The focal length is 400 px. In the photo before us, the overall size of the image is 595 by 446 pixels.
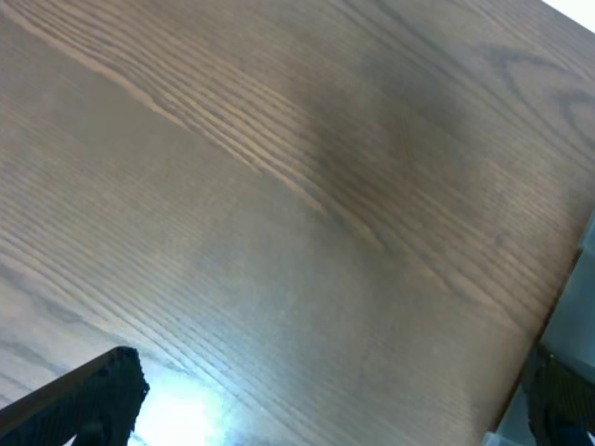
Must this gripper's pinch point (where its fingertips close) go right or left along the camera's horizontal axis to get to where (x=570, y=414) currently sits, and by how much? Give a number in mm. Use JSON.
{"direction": "right", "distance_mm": 48}

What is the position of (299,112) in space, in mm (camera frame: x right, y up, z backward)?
(3, 109, -398)

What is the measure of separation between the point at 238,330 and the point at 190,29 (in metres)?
0.297

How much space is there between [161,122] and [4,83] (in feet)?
0.480

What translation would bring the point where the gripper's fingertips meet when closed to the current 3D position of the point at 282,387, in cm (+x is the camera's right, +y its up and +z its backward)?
(-1.8, -10.9, -25.6)

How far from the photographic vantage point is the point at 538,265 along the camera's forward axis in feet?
1.259

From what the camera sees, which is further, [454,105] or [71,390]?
[454,105]

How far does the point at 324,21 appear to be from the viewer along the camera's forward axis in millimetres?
418

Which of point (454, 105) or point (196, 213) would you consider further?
point (454, 105)

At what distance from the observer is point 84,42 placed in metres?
0.398

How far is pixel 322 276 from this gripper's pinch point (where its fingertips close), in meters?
0.276

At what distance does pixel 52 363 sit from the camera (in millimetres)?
346

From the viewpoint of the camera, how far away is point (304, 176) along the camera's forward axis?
38.6 centimetres

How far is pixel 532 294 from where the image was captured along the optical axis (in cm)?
37.8

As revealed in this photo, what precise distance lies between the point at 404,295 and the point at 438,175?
0.409 ft

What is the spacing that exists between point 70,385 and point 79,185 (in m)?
0.341

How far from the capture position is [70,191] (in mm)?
372

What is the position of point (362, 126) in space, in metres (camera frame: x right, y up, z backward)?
(0.066, 0.096, -0.399)

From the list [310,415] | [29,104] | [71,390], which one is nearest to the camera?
[71,390]

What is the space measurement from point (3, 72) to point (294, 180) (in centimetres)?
28.7

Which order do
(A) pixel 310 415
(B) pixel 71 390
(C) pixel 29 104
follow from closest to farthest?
(B) pixel 71 390
(A) pixel 310 415
(C) pixel 29 104

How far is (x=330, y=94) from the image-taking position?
0.403m

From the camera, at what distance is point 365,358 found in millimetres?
359

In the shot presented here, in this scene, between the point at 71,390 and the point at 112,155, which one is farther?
the point at 112,155

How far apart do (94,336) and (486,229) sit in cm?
37.2

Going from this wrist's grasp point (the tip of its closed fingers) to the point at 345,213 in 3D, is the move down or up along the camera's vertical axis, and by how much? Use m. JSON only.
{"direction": "up", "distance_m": 0.043}

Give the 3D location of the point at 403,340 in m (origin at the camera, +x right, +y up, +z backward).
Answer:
(0.098, -0.108, -0.364)
